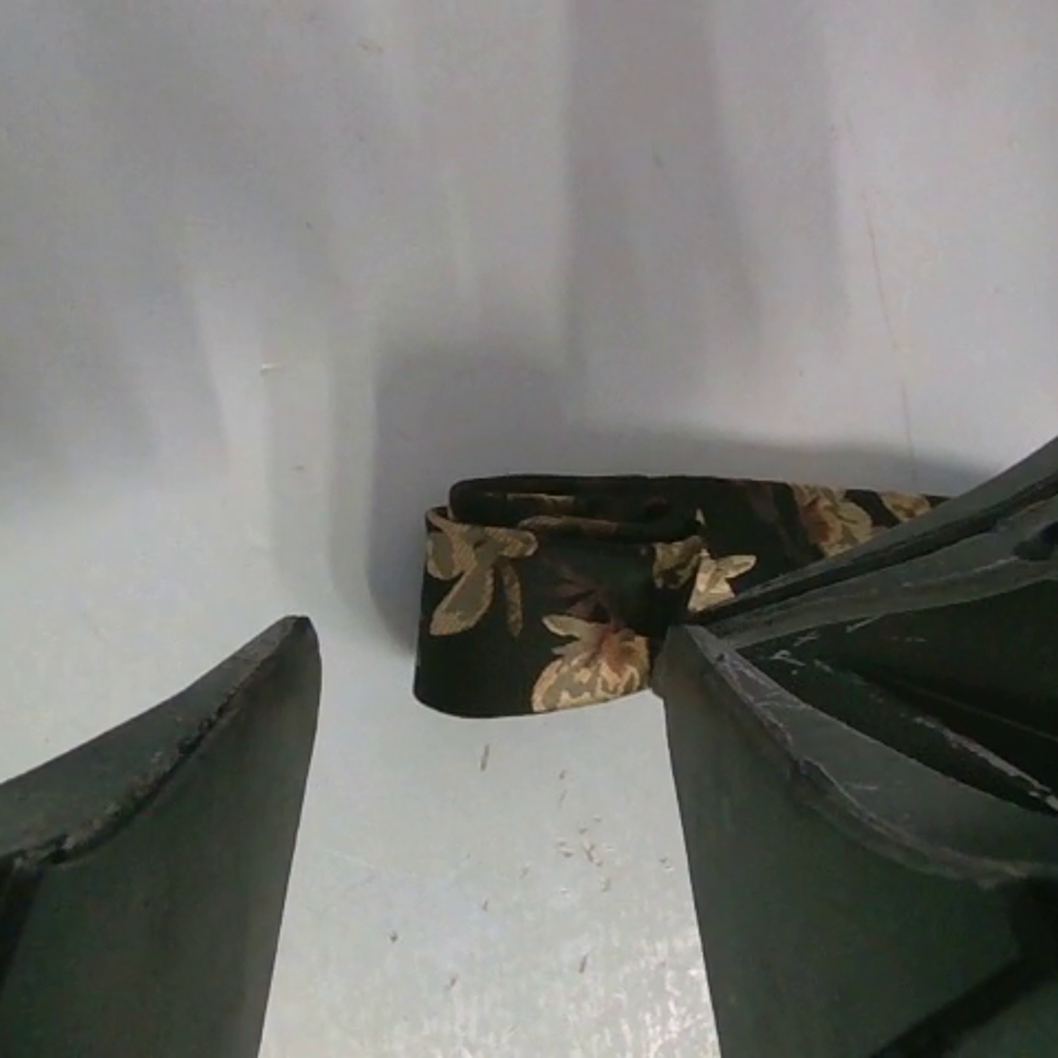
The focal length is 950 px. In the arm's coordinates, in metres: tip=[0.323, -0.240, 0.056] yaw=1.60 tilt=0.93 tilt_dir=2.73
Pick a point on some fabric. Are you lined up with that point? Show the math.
Fabric: pixel (571, 560)
Spot straight below the gripper: (415, 620)
Error right in the picture ≈ 0.025 m
Error up in the picture ≈ 0.010 m
Picture right, in the arm's axes = (cos(yaw), sin(yaw)) = (cos(1.60), sin(1.60)) = (-0.029, 1.000)
Picture up, in the arm's axes = (-sin(yaw), cos(yaw)) = (-1.000, -0.029)
Move = error right * picture right + error up * picture up = 0.025 * (-0.029, 1.000) + 0.010 * (-1.000, -0.029) = (-0.011, 0.025) m
New position = tip + move = (0.323, -0.240) + (-0.011, 0.025) = (0.312, -0.215) m
Length of the move = sqrt((-0.011)^2 + 0.025^2) = 0.027 m
Lined up (within 0.02 m)? 0.027 >= 0.02, so no
